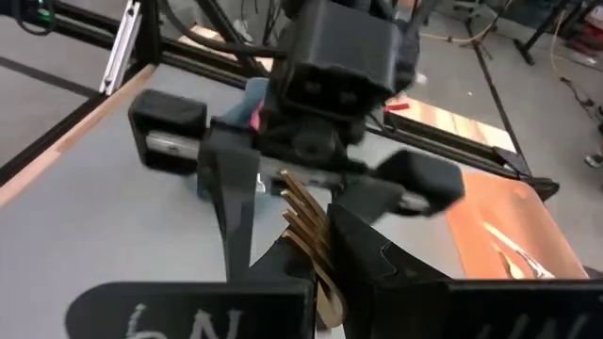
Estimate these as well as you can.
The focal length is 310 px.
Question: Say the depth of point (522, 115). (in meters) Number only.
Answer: 2.58

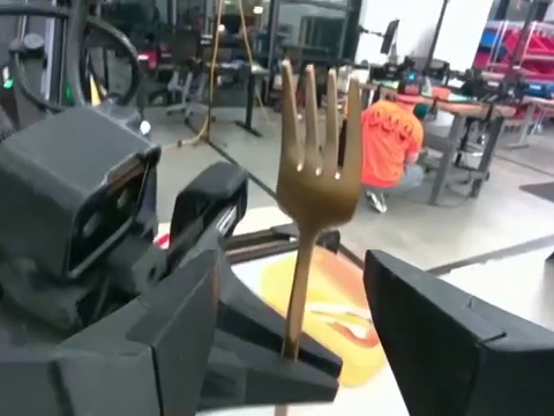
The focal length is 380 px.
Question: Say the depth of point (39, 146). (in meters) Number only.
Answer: 0.12

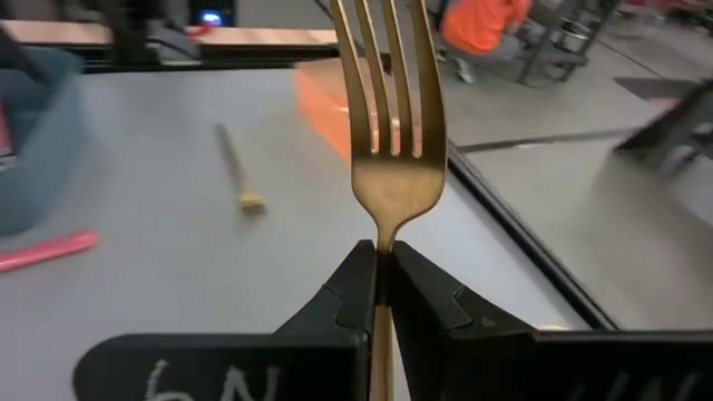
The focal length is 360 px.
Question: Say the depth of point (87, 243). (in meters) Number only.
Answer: 0.31

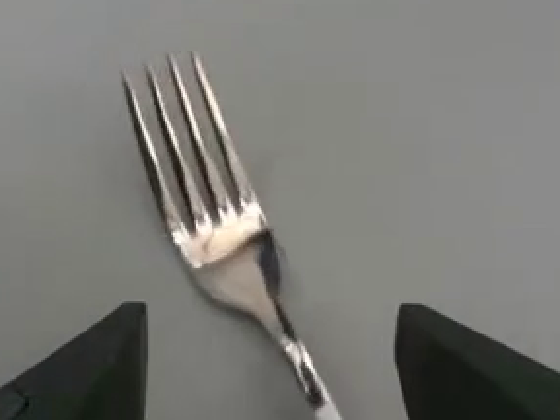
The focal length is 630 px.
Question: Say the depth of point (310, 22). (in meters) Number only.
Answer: 0.16

